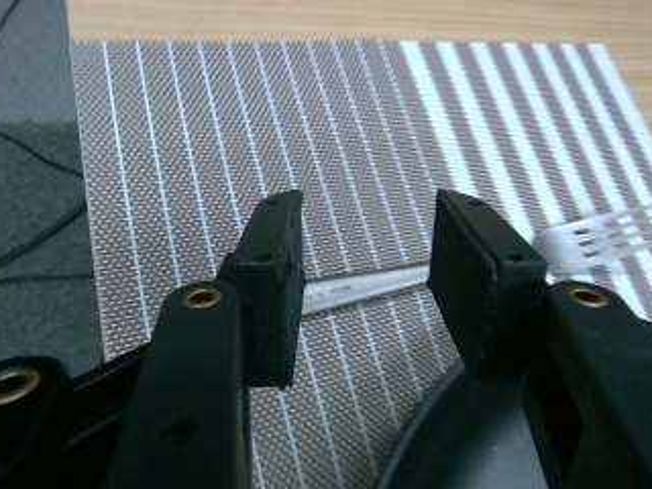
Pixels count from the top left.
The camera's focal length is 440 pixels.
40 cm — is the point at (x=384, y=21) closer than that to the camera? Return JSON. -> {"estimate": true}
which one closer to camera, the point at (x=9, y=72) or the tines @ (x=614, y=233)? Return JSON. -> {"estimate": "tines @ (x=614, y=233)"}
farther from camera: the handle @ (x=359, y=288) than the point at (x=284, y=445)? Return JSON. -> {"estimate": true}
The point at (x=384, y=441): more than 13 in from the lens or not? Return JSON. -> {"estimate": false}
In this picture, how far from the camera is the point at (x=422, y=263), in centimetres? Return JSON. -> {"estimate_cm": 18.4}
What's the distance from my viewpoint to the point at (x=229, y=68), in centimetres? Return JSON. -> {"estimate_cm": 19.8}
